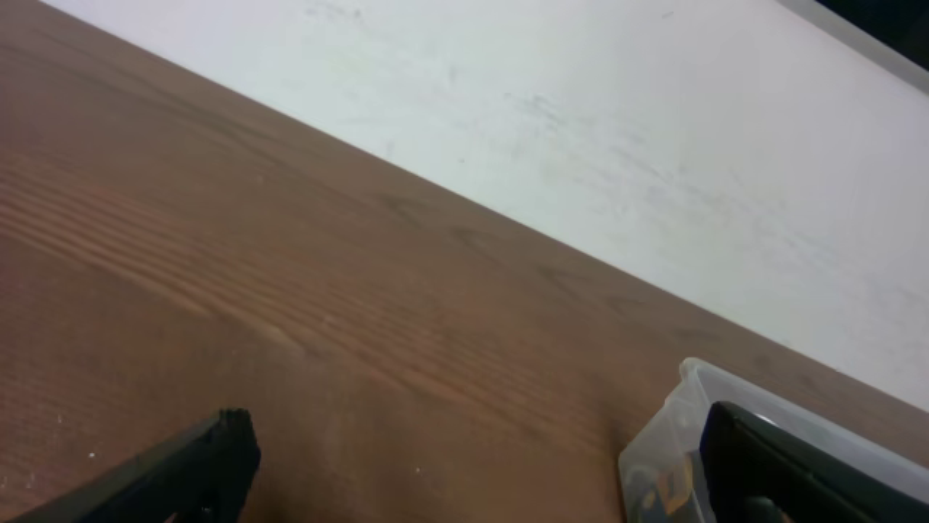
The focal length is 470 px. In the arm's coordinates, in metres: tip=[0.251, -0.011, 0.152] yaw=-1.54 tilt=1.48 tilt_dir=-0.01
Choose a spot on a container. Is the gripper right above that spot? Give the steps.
Container: at (659, 459)
Spot straight below the gripper: below the image
Error right in the image ≈ 0.198 m
Error up in the image ≈ 0.130 m
Image right, in the arm's axes = (cos(yaw), sin(yaw)) = (cos(-1.54), sin(-1.54)) = (0.031, -1.000)
Image up, in the arm's axes = (-sin(yaw), cos(yaw)) = (1.000, 0.031)
Move = error right × image right + error up × image up = 0.198 × (0.031, -1.000) + 0.130 × (1.000, 0.031) = (0.136, -0.194) m
New position = tip + move = (0.251, -0.011) + (0.136, -0.194) = (0.387, -0.205) m
Length of the move = √(0.136² + (-0.194)²) = 0.237 m
Lined up (within 0.02 m)? 0.237 ≥ 0.02, so no
